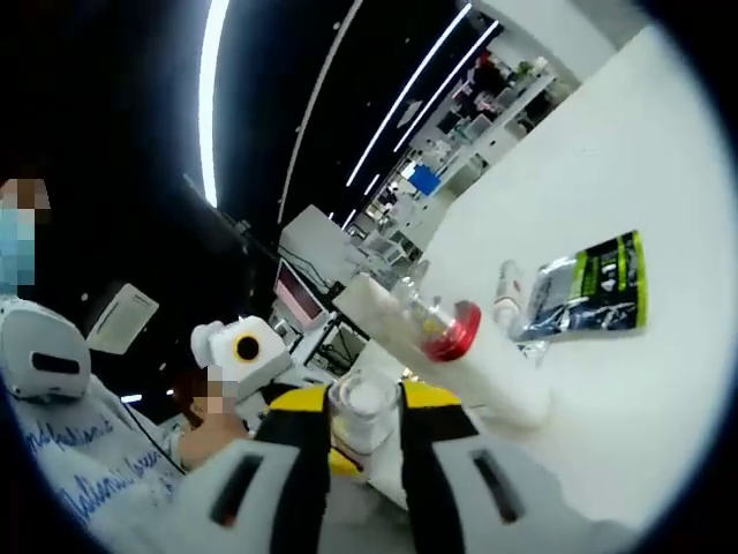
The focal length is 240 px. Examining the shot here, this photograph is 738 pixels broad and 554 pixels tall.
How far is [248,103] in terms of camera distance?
1.823m

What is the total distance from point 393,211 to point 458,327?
3209mm

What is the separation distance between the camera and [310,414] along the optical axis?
0.251ft

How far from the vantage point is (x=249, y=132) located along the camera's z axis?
218.9 cm

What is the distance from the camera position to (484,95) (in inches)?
116.71

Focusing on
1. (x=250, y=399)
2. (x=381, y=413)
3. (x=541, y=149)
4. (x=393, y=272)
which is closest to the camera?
(x=381, y=413)

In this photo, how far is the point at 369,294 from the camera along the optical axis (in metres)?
0.158

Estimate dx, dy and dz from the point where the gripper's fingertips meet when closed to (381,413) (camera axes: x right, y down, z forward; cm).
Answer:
(-0.5, 0.7, -3.2)

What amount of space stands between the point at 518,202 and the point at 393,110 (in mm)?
4727

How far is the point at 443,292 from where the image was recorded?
1.696ft

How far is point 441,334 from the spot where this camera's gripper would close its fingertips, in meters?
0.037

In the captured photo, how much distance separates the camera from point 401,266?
12.151 feet

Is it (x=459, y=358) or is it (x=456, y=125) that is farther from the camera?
(x=456, y=125)

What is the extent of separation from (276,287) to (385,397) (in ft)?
3.128

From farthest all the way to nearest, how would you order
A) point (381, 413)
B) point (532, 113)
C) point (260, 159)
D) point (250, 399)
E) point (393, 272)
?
point (393, 272) > point (260, 159) > point (532, 113) > point (250, 399) > point (381, 413)

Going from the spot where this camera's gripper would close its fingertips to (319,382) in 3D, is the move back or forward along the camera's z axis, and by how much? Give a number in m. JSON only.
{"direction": "forward", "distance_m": 0.072}

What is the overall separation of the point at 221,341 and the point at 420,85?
5.526 m

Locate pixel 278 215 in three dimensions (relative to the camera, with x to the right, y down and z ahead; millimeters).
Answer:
(-1681, -1126, 4274)

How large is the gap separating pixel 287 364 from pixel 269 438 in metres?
0.176

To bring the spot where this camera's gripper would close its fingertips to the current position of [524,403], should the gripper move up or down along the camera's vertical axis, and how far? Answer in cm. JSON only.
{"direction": "down", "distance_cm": 3.4}

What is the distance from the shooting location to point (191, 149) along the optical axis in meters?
1.605

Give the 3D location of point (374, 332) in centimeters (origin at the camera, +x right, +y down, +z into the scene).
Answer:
(0.5, 4.5, 18.2)

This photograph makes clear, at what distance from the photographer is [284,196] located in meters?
3.874

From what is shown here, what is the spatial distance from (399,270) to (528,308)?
3.506 m

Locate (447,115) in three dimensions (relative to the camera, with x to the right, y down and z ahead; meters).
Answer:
(1.663, -3.277, 4.018)

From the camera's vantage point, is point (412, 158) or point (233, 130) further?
point (412, 158)

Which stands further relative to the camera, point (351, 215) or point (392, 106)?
point (351, 215)
